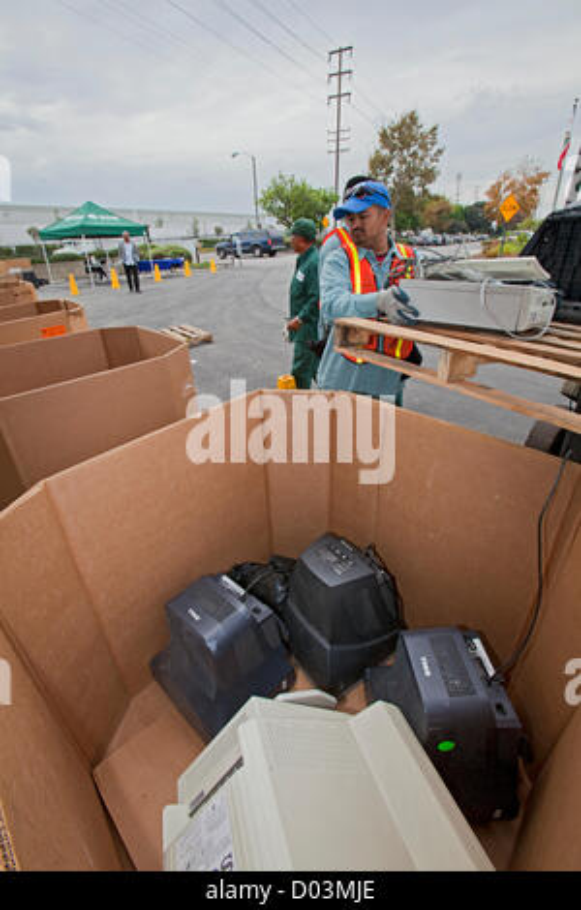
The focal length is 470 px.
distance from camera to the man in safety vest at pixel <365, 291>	210 cm
